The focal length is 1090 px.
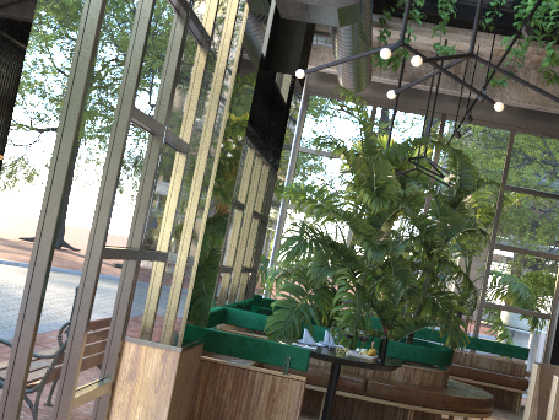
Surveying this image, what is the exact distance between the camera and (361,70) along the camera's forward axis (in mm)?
11592

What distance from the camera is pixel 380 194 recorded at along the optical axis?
37.7 ft

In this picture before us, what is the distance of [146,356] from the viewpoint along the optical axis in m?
7.02

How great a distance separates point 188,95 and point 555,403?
117 inches

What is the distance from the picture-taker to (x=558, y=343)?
14.7 metres

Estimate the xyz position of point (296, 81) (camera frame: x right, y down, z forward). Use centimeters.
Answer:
(17, -131, 1110)

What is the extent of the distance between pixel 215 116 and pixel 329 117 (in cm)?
834

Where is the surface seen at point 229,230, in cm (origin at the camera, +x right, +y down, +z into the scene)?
(-50, 20, 1104)

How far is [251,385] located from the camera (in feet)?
26.1

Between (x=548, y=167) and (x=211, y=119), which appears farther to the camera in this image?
(x=548, y=167)

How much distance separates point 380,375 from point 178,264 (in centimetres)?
425

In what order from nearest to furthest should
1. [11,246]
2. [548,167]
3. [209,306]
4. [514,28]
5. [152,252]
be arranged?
[11,246] → [152,252] → [209,306] → [514,28] → [548,167]

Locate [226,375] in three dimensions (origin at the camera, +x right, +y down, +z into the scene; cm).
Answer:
(-39, 120, 798)

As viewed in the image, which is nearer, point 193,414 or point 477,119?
point 193,414

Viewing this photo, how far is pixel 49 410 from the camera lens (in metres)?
5.83

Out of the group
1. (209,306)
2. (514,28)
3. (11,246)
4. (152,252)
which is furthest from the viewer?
(514,28)

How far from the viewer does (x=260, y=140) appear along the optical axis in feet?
36.3

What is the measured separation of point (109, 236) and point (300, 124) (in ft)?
29.7

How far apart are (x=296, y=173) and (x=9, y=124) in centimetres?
1223

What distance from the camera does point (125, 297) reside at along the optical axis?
6983mm

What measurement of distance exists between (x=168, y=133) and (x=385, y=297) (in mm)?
4871

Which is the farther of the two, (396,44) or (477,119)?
(477,119)

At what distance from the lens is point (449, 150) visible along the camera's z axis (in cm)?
1154
